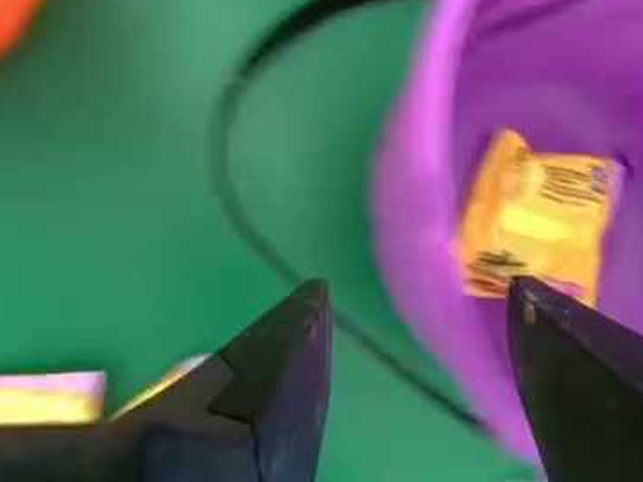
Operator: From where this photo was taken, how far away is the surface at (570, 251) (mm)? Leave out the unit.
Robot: 208
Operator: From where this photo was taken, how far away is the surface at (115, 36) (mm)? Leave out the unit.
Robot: 238
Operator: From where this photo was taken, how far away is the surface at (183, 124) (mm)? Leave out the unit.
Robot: 241
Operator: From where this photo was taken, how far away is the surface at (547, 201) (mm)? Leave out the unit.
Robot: 210
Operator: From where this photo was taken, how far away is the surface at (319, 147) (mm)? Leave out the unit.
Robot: 247
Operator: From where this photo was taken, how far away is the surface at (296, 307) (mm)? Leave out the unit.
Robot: 92
